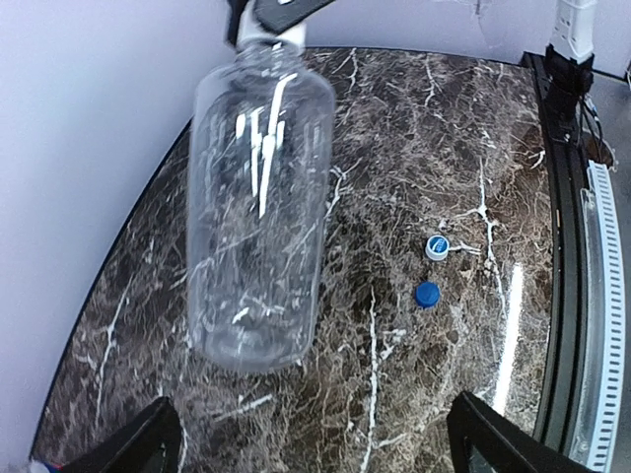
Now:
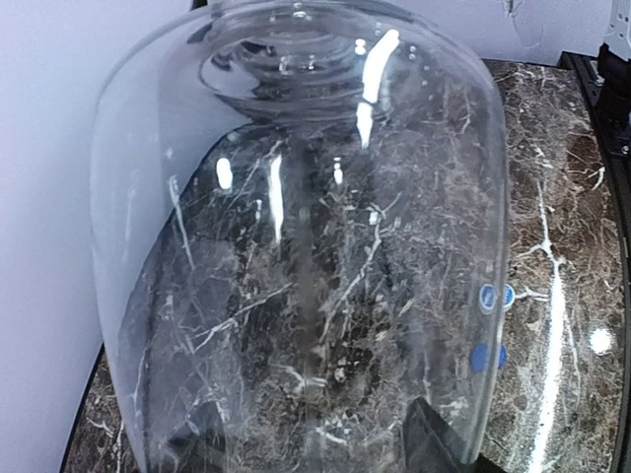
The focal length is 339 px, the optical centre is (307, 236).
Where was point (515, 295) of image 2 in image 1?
[450, 247]
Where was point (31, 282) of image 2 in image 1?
[34, 224]
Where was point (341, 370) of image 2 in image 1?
[297, 299]
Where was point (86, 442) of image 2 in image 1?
[70, 377]
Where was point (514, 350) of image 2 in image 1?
[447, 292]
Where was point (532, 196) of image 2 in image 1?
[474, 169]
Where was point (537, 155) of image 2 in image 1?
[483, 136]
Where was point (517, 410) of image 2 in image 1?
[449, 343]
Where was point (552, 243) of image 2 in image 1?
[487, 208]
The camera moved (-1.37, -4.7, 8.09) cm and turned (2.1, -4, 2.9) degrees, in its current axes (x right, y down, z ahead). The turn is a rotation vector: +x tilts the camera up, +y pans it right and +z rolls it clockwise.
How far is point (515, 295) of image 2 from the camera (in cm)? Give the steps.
Match in image 1: (450, 247)
Lens distortion: too large to triangulate
Estimated depth: about 33.1 cm
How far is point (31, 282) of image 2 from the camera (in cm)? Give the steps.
Match in image 1: (34, 224)
Lens distortion: too large to triangulate
Estimated depth: about 37.0 cm
